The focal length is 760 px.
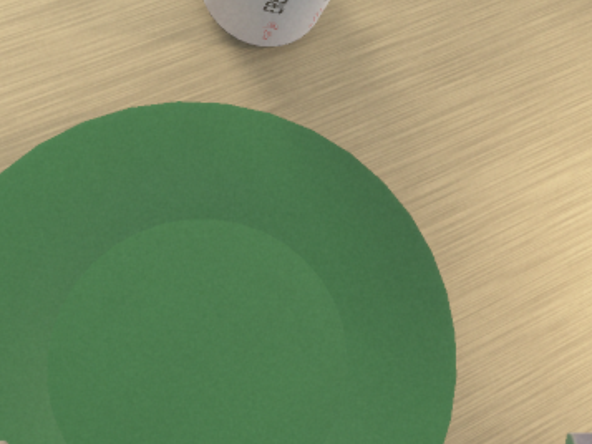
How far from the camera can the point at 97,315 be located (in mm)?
304

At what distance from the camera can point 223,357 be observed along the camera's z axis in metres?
0.311

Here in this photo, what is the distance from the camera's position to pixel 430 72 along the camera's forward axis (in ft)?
1.135

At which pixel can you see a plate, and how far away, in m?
(186, 368), 0.308 m

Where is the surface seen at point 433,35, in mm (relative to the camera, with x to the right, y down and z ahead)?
(63, -85, 348)

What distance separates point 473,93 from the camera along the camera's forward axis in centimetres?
34.9

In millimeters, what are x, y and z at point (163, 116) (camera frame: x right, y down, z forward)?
(-51, -40, 304)

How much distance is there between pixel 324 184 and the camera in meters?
0.317

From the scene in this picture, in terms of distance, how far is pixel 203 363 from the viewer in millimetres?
309

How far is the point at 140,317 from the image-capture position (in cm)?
30.7

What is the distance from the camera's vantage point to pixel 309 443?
31.4 centimetres
